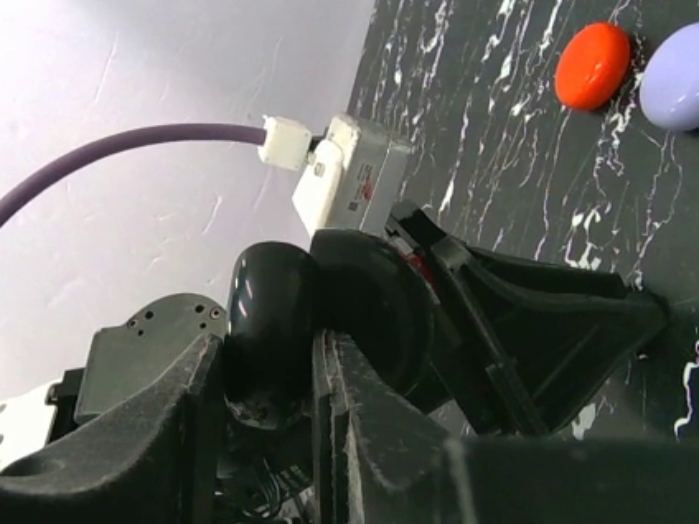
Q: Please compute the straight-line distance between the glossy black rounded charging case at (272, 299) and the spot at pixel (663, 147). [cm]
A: I get 26.4 cm.
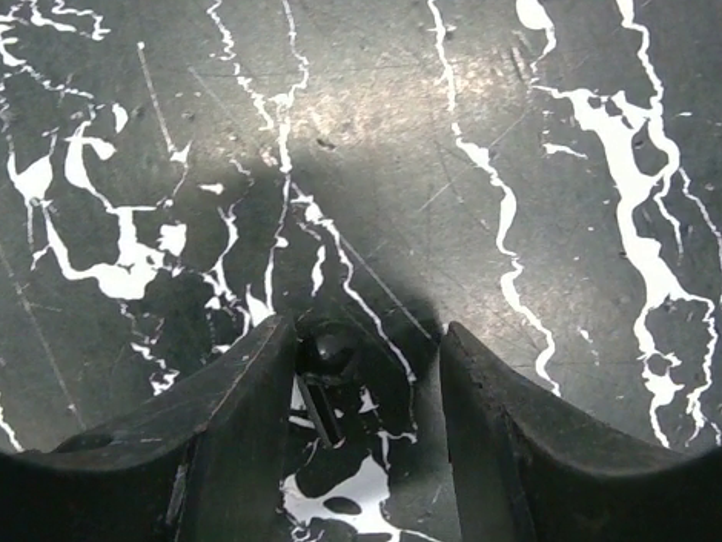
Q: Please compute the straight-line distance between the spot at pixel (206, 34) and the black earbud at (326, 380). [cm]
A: I get 8.7 cm.
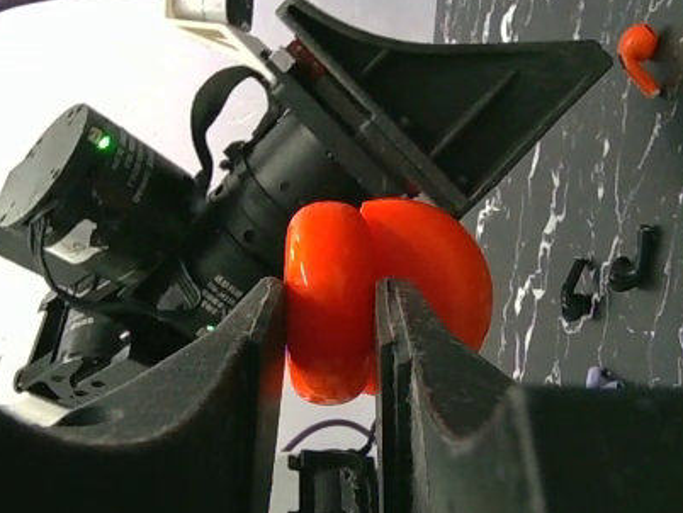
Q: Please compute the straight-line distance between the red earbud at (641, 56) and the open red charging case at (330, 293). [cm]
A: I get 20.5 cm.
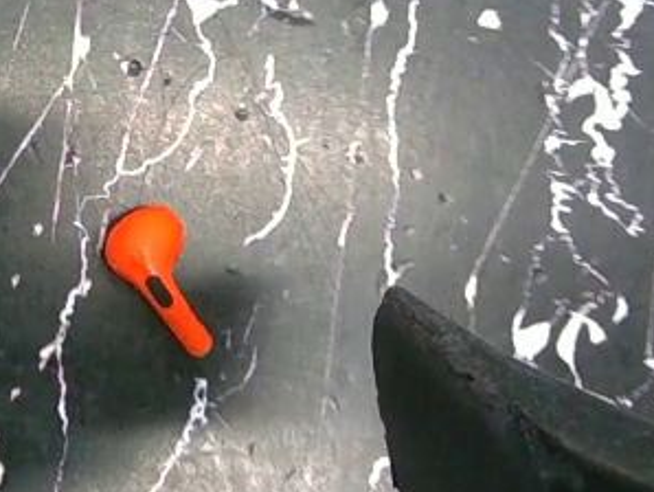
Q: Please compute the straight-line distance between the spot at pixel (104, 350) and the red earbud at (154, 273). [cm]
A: I get 2.3 cm.
